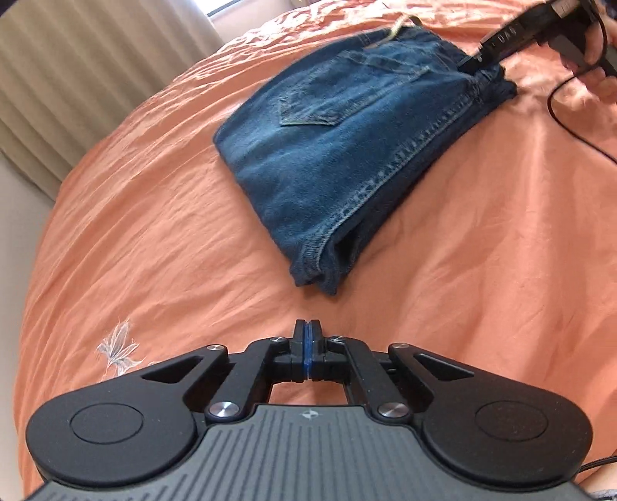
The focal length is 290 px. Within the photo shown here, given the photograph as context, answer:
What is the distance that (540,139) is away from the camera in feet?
0.543

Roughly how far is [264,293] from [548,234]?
197 mm

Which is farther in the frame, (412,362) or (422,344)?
(422,344)

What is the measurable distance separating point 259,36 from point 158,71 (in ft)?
2.820

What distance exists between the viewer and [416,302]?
0.497 feet

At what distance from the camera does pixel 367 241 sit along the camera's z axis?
0.184 m

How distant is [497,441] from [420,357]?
0.047 metres

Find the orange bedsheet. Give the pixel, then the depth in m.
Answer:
(481, 269), 0.146 m

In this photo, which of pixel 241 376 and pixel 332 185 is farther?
pixel 332 185

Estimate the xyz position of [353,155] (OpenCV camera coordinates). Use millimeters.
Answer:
(32, -72, 196)

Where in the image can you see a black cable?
(561, 124)

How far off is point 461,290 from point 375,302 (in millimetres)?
50

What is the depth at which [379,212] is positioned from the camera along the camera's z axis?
0.183 meters

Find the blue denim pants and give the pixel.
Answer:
[347,146]

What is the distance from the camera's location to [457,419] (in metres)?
0.051

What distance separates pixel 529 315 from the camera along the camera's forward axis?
0.119 metres

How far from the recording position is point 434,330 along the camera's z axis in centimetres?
13.9

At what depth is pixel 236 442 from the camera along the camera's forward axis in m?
0.049

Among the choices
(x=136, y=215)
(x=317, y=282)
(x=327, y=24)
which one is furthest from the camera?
(x=327, y=24)

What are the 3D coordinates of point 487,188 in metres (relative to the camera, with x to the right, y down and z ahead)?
(0.126, -0.048, 0.171)
